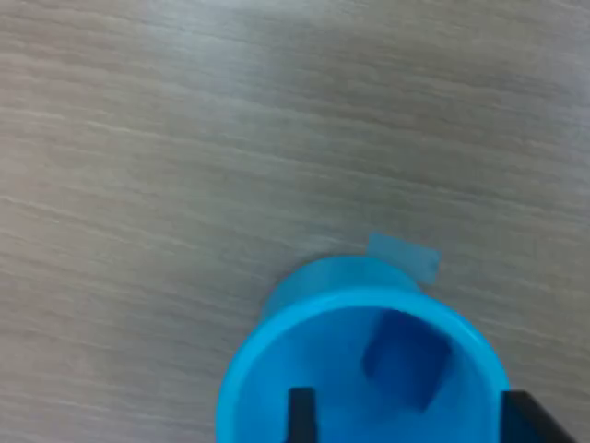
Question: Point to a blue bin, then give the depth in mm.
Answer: column 318, row 280, 213 millimetres

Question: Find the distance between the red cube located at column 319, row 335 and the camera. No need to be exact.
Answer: Not in this picture.

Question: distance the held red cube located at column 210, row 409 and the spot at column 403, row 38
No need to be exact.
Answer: Can't see any held red cube.

